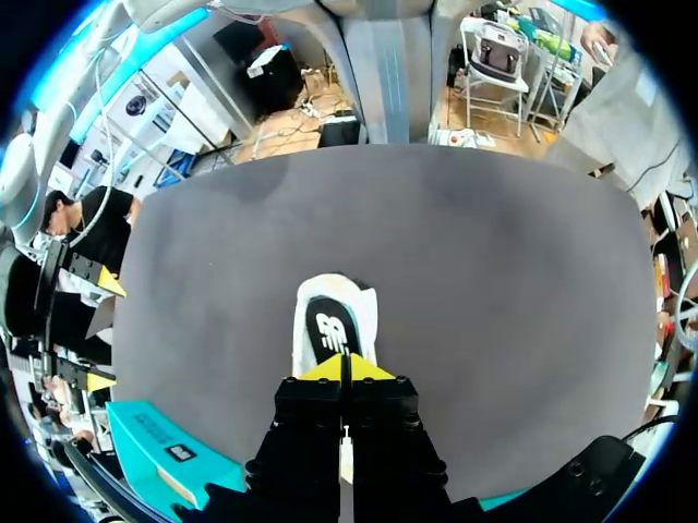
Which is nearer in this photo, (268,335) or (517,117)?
(268,335)

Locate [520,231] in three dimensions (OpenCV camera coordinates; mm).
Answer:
(284, -58, 296)

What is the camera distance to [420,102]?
0.55m

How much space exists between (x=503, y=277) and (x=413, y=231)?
0.16 meters

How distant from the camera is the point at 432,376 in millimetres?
273

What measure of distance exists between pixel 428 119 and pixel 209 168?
6.303 feet

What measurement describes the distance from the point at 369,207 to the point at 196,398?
495 mm

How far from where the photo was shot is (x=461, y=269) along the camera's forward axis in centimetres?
30.4

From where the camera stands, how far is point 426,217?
1.110ft

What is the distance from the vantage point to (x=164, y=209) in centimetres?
52.0

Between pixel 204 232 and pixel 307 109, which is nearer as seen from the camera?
pixel 204 232

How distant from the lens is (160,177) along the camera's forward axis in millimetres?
1731

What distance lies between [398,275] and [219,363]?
346mm

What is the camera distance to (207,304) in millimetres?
385

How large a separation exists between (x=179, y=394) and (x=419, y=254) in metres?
0.56

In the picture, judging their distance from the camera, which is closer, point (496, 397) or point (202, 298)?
point (496, 397)

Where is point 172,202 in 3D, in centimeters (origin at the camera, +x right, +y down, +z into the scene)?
(-50.9, -19.0, 51.5)

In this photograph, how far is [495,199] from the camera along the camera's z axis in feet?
1.05

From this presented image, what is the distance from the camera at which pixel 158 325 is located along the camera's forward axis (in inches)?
16.04

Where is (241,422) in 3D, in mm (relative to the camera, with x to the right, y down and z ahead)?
(-185, 273, 306)

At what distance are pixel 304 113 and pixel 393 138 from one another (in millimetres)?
1353

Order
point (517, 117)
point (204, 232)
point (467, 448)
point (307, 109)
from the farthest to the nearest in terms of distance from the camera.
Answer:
point (307, 109) > point (517, 117) > point (204, 232) > point (467, 448)

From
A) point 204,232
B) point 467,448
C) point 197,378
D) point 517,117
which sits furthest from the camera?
point 517,117
